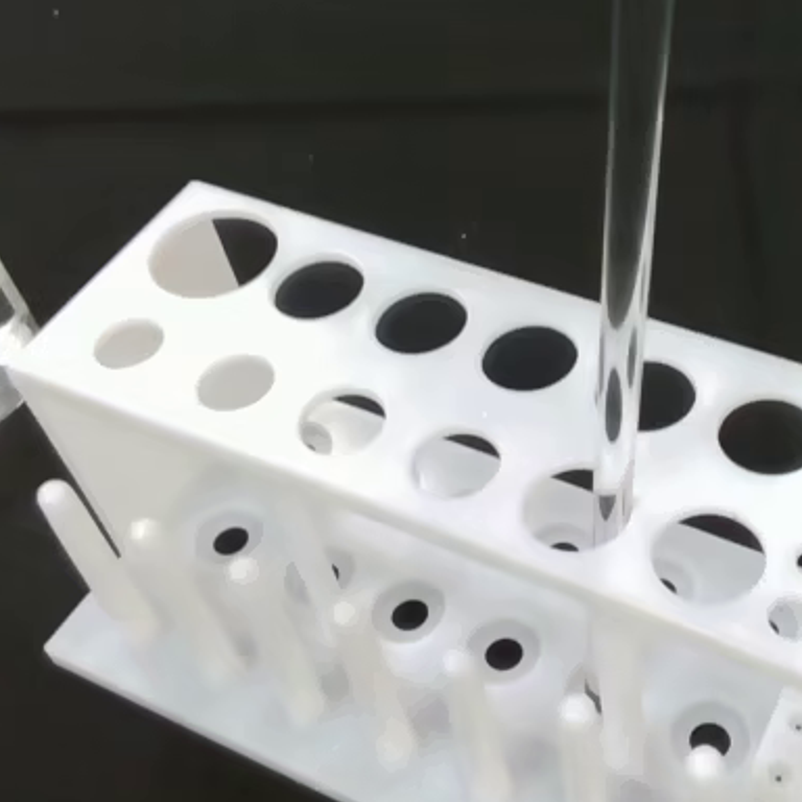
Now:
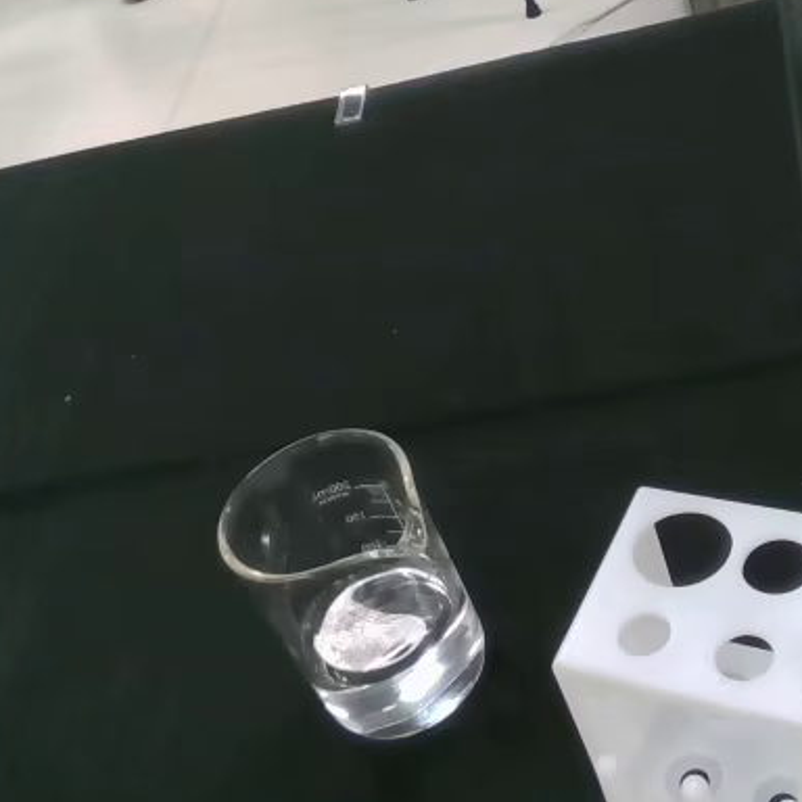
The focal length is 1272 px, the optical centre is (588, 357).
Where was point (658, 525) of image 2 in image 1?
[217, 228]
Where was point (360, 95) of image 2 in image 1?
out of view
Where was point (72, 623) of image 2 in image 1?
out of view
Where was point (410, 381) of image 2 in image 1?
[59, 67]
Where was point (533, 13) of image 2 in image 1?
out of view
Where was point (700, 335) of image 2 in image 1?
[406, 66]
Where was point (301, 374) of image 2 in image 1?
out of view
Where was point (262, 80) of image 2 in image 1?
out of view
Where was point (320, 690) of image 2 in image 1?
out of view
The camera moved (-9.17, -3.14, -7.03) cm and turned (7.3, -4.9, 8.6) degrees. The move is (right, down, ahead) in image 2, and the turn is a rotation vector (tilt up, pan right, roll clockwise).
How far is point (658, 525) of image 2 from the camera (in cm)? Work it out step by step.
Same point in image 1: (217, 228)
Lens distortion: small
Corrected for the turn = (217, 228) rotated by (-7.3, 4.9, -8.6) degrees = (330, 439)
Disparity in x = 330 - 658 = -328 px
Pixels from centre = 330 - 588 = -258 px
Depth = (focal length × move right - pixels from centre × move ahead) / disparity = (1272 × (-9.17) - (-258) × (-7.03)) / (-328) = (-11664.24 - 1813.74) / (-328) = -13477.98 / (-328) = 41.1 cm
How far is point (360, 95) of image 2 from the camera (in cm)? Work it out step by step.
Same point in image 1: out of view, so can't triangulate
Estimated depth ≈ 84.9 cm
